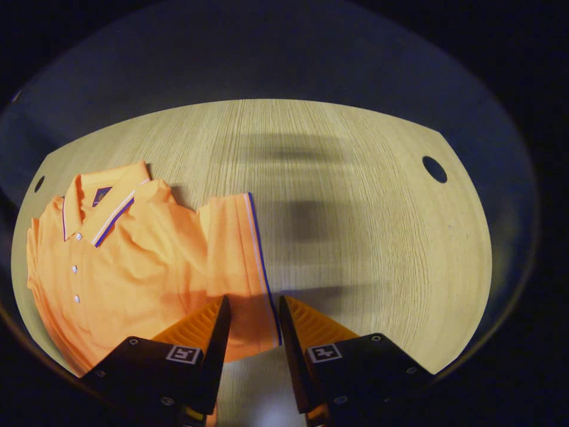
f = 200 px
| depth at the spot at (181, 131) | 22.2 cm |
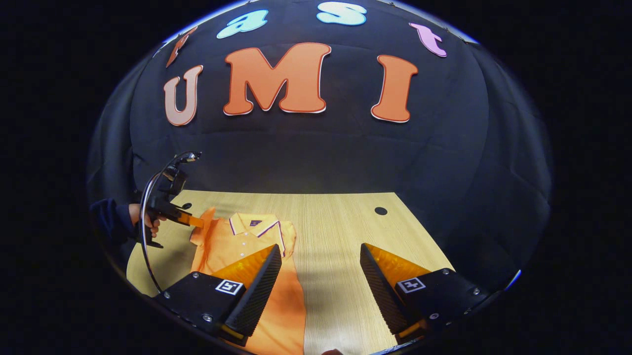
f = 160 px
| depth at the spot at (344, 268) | 35.5 cm |
